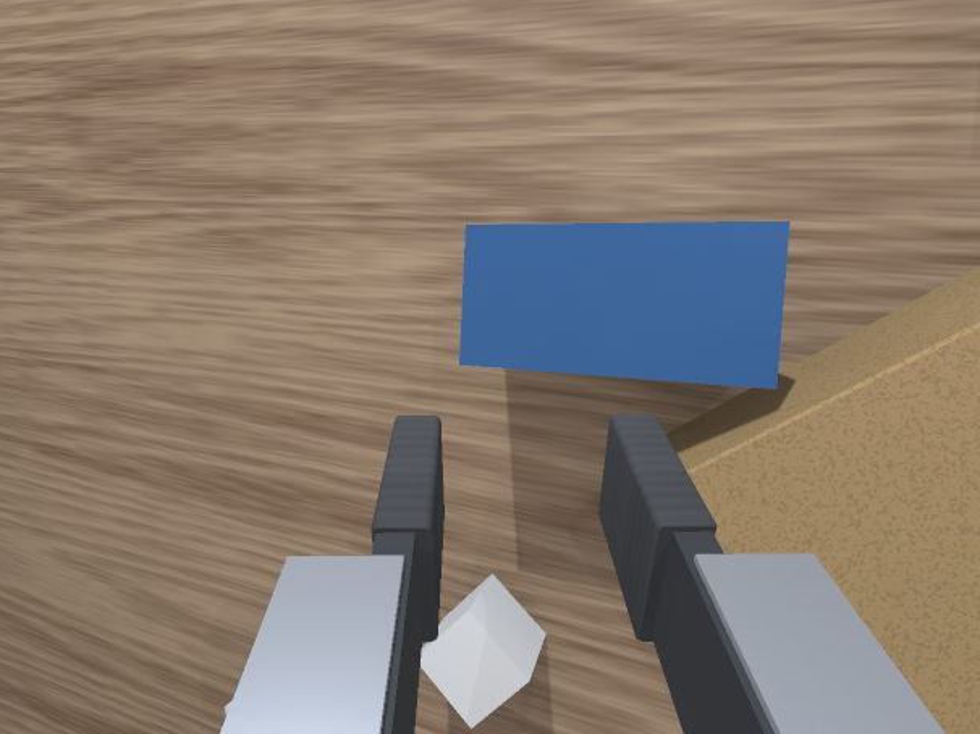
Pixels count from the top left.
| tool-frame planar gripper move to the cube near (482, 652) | left by 0.6 centimetres, then down by 10.0 centimetres |
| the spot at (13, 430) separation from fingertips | 31.5 centimetres |
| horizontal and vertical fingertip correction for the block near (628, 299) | right by 3.0 centimetres, then up by 1.8 centimetres |
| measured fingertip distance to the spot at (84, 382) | 26.2 centimetres |
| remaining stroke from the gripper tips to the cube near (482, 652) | 3.2 centimetres |
